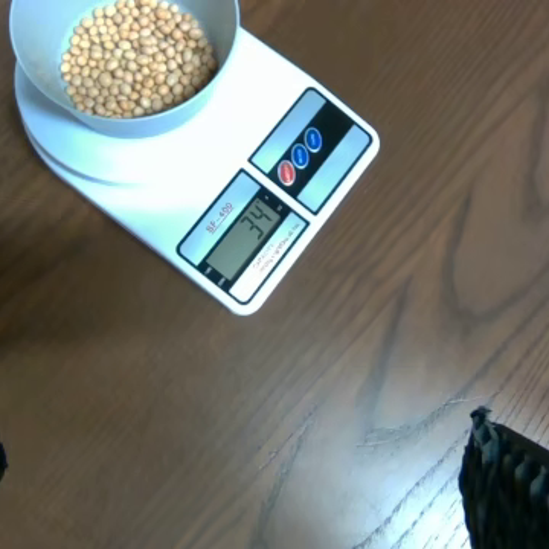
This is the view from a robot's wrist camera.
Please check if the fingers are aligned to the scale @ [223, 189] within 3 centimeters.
yep
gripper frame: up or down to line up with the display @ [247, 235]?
It's down.
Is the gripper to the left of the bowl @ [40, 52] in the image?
nope
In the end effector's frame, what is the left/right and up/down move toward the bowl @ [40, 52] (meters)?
Move the gripper 0.109 meters to the left and 0.063 meters up.
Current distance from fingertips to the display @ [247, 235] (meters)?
Around 0.220 meters to the display @ [247, 235].
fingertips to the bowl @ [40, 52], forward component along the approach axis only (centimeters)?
22.9 centimeters.
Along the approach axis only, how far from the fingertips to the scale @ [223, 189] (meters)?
The scale @ [223, 189]: 0.229 meters.
